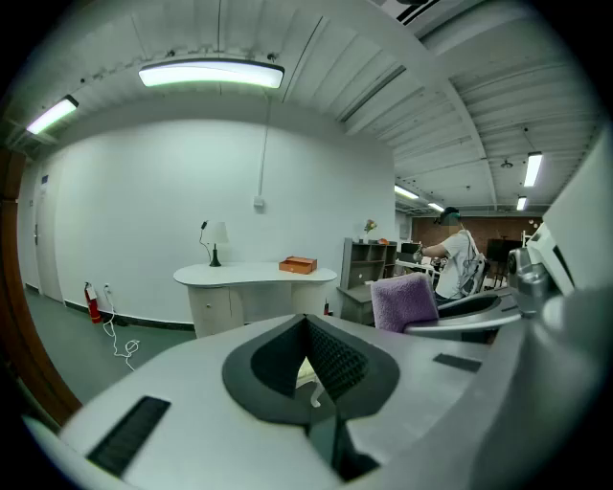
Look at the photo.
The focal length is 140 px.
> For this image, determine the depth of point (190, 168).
Looking through the camera, point (190, 168) is about 106.8 centimetres away.
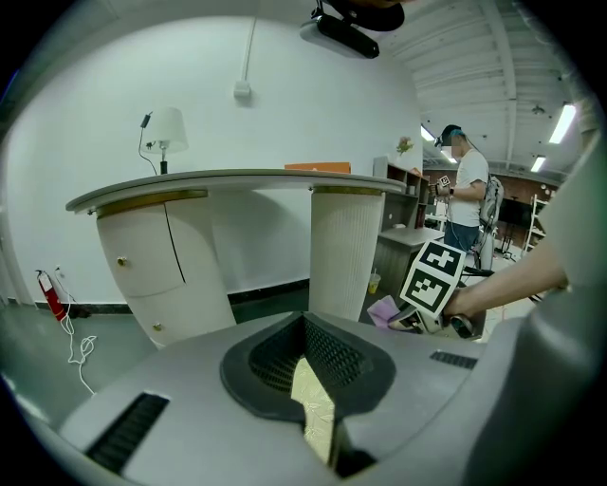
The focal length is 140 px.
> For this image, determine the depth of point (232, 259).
Looking through the camera, point (232, 259) is about 83.0 centimetres away.
